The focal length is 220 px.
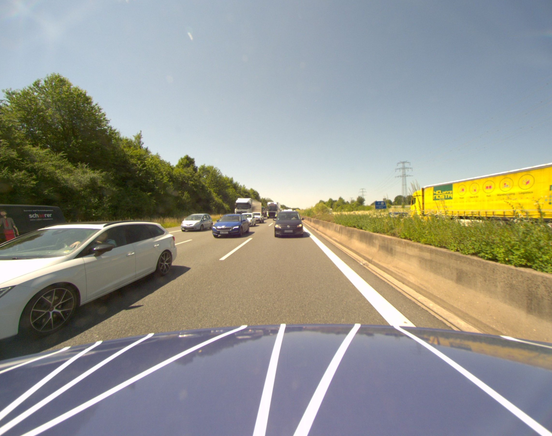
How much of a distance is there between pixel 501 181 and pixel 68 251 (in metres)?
21.1

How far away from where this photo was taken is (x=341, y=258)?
25.0 ft

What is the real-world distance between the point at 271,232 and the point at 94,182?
1509cm

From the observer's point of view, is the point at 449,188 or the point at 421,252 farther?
the point at 449,188

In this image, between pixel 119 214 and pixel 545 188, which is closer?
pixel 545 188

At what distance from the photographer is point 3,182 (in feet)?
45.0

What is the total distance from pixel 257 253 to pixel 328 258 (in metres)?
2.96

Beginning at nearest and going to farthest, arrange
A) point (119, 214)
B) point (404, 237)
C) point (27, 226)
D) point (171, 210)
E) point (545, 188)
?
point (404, 237) < point (27, 226) < point (545, 188) < point (119, 214) < point (171, 210)

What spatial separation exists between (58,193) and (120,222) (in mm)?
4388

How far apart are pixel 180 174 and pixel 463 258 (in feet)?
153

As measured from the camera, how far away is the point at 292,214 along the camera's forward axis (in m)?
14.8

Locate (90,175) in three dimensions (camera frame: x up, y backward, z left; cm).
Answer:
(352, -1899, 1553)

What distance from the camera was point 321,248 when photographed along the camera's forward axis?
32.2ft

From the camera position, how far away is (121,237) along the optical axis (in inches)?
178

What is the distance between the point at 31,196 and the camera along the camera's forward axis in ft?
48.9

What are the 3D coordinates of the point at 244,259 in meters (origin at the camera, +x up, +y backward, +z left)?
(-1.48, -7.99, 1.10)

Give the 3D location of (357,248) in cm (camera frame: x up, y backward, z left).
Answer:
(-110, -794, -301)

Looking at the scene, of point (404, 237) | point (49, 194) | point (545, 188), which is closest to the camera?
point (404, 237)

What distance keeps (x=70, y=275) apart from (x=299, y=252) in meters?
6.93

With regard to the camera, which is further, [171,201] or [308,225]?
[171,201]

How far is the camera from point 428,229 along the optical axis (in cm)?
456

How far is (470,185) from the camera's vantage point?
16.2m

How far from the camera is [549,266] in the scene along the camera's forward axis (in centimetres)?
234
